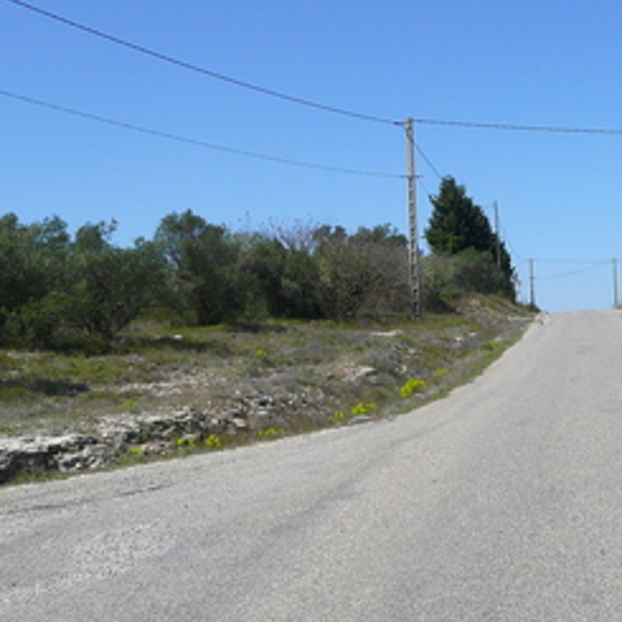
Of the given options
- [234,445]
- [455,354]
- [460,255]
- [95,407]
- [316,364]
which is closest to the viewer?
[234,445]

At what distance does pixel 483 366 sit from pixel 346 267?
61.4 ft

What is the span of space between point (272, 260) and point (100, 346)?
50.3 feet

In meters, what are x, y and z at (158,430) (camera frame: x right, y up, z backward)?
(-1.90, -1.48, -13.17)

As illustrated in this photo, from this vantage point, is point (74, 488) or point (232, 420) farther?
point (232, 420)

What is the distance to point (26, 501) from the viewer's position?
923 centimetres

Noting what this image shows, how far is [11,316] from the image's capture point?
82.2 ft

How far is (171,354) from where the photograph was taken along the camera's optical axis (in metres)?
24.2

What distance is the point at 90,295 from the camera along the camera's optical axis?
27.0 meters

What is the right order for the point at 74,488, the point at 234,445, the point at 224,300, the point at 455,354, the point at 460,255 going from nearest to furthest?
the point at 74,488 → the point at 234,445 → the point at 455,354 → the point at 224,300 → the point at 460,255

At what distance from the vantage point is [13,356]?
73.4 ft

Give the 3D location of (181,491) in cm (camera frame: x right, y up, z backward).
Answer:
(-110, -155, -911)

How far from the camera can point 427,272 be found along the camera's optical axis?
52.9 meters

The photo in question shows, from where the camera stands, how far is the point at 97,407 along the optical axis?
50.5 ft

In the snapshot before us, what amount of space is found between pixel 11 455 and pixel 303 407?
559cm

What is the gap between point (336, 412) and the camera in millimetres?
15737

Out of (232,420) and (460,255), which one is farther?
(460,255)

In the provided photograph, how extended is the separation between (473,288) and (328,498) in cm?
6039

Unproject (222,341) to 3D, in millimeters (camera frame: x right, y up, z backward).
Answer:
(-2399, -779, -28039)

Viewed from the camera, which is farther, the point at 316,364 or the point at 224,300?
the point at 224,300

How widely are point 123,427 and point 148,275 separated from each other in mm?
16168

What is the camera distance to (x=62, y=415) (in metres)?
14.5

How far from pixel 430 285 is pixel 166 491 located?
4346cm
